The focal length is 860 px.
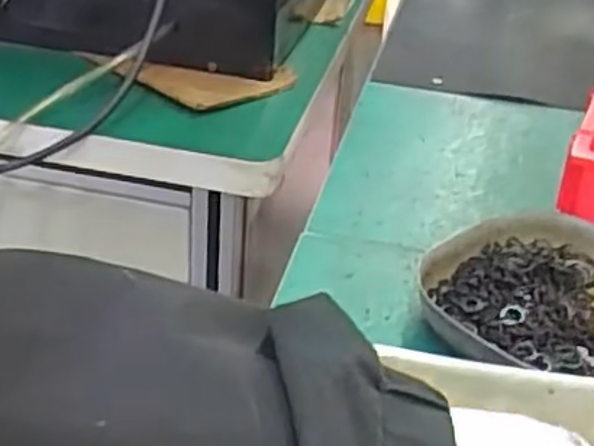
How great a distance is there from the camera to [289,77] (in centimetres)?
72.2

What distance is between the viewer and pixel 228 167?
616mm

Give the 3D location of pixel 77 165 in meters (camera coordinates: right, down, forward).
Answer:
(-0.163, -0.043, 0.650)

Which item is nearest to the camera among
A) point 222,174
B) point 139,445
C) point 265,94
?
point 139,445

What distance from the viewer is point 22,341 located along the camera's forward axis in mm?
287

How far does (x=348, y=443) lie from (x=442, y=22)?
0.773 m

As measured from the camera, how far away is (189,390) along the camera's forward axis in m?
0.271

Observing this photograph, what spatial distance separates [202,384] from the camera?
27.4 centimetres

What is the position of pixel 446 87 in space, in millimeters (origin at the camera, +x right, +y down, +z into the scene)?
(137, -123, 776)

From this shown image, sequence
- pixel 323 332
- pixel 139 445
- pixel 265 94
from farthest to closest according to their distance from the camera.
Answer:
pixel 265 94
pixel 323 332
pixel 139 445

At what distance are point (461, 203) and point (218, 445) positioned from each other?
0.391 m

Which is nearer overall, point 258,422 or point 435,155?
point 258,422

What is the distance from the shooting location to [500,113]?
0.735m

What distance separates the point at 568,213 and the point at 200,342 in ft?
1.055

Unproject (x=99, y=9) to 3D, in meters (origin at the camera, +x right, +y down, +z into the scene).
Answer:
(-0.167, -0.180, 0.727)

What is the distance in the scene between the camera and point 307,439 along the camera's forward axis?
250 millimetres

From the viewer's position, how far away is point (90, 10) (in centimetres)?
73.1

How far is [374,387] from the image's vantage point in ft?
0.889

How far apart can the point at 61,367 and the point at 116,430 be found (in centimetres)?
3.5

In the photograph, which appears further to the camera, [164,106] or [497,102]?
[497,102]

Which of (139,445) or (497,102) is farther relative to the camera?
(497,102)

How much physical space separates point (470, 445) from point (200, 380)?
0.098 meters
